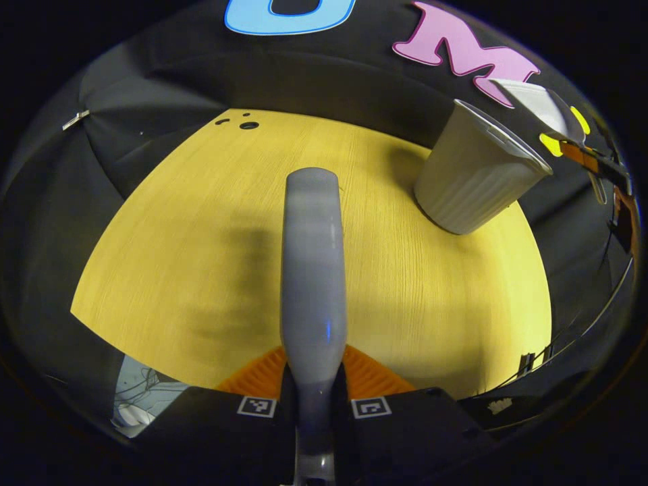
How far does the bin at (473, 176) lie from the point of view of this shot? Reply in plain English.
Answer:
Relative to the camera, the bin at (473, 176) sits at a depth of 27.2 centimetres.
what is distance of the broom at (312, 270) to the camera
Reply in plain English.
Answer:
The z-distance from the camera to the broom at (312, 270) is 11.5 centimetres.
I'd like to know how much farther the yellow table at (208, 256) is than the spot at (271, 389) from where the camera is. Reply in plain English.
Answer:
How much farther the yellow table at (208, 256) is than the spot at (271, 389) from the camera: 20.4 centimetres.
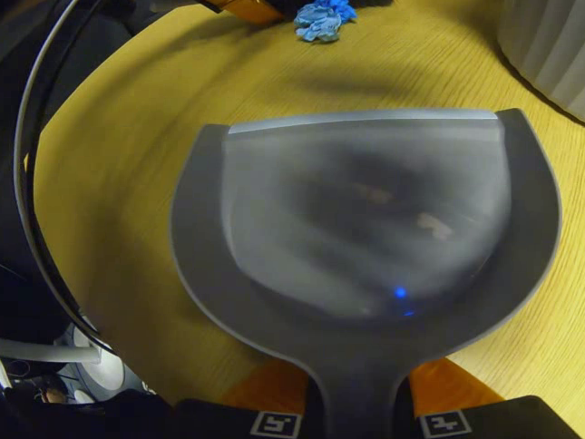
How far does the spot at (226, 43) lie from the point of view of this shot? Reply in plain English.
Answer:
Relative to the camera, the spot at (226, 43) sits at a depth of 27.4 centimetres.
what is distance of the dustpan at (365, 215) to the camera
Reply in plain English.
Answer:
The z-distance from the camera to the dustpan at (365, 215) is 15.2 centimetres.
I'd like to know how much farther the spot at (208, 205) is than the spot at (326, 328) from where the camera is. Reply in plain English.
Answer:
How much farther the spot at (208, 205) is than the spot at (326, 328) from the camera: 4.1 centimetres.
